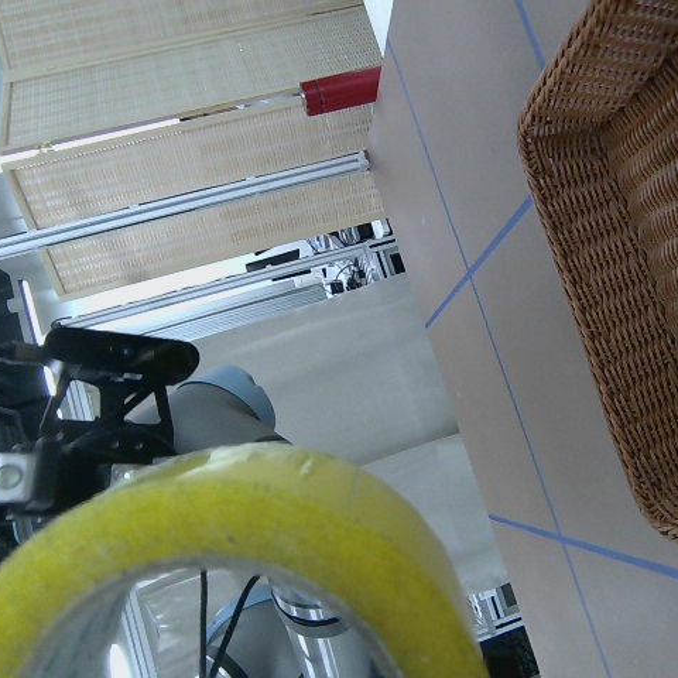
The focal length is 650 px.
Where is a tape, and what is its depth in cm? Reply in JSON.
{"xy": [297, 512], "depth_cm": 10.5}
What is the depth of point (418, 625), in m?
0.104
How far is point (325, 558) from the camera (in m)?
0.104
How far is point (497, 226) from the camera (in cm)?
81.5
